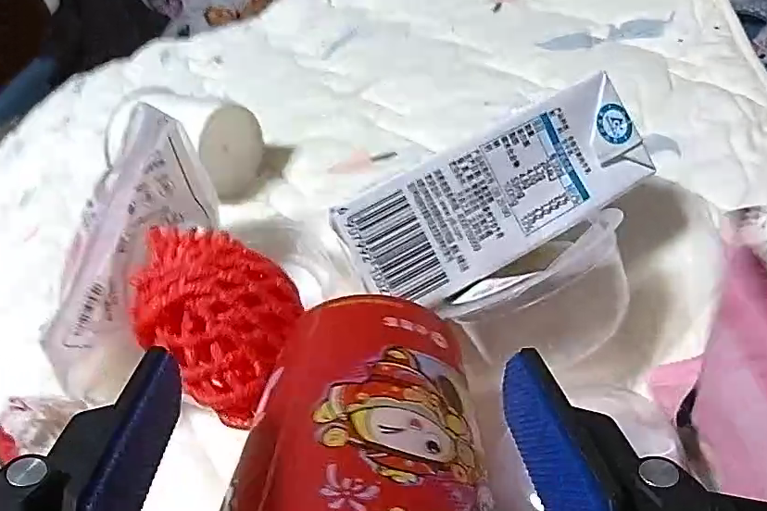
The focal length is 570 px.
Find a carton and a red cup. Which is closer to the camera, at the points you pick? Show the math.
Carton: pixel (495, 195), depth ≈ 17.5 cm
Red cup: pixel (365, 501), depth ≈ 8.9 cm
Compare the depths: 8.9 < 17.5
Closer: red cup
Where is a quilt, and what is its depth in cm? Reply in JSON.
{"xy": [430, 56], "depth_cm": 38.6}
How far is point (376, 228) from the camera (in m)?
0.174
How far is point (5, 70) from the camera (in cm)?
247.1
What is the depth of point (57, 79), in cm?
176.2
